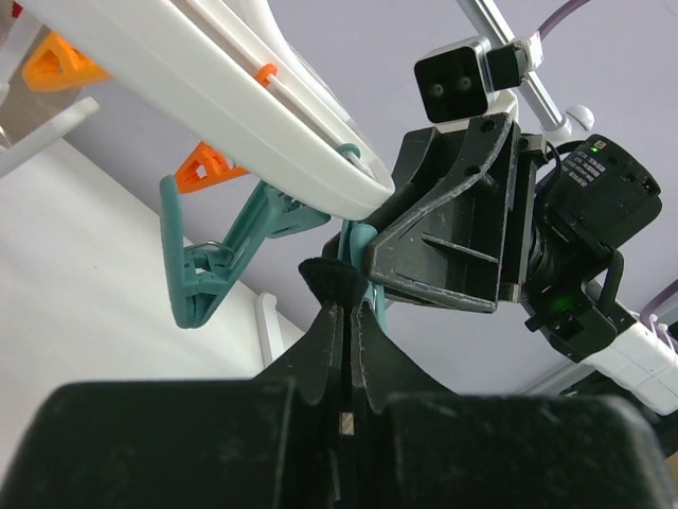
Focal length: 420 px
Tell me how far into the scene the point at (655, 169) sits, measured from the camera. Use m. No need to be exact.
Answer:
Approx. 0.67 m
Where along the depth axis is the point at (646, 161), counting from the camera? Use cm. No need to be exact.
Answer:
Approx. 66 cm
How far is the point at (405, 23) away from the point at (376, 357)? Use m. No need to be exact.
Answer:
Approx. 0.62 m
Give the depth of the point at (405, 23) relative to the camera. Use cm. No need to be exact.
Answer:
Approx. 59 cm
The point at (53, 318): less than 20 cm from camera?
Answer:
No
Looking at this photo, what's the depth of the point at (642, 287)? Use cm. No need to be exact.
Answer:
Approx. 77 cm
